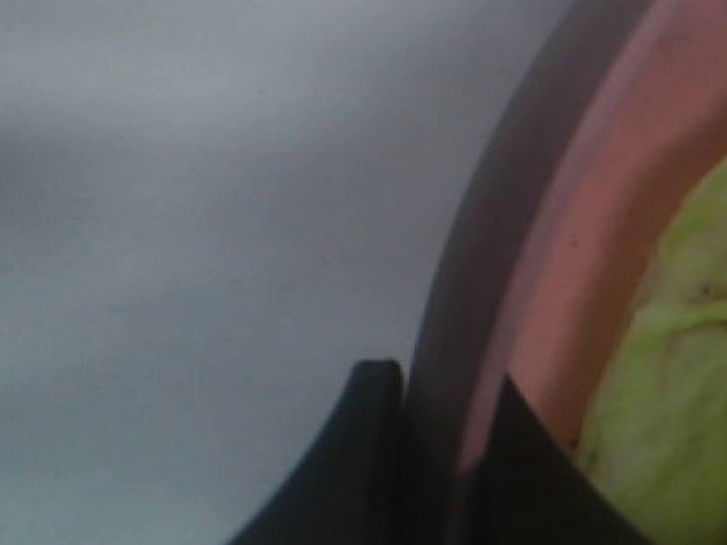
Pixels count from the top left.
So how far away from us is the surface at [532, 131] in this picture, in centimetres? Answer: 9.1 cm
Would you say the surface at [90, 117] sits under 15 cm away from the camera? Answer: no
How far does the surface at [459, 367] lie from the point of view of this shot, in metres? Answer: 0.091 m
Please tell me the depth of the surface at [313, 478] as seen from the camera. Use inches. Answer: 3.5 in
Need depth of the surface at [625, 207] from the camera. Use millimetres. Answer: 121 mm
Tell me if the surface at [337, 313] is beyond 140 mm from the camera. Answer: yes
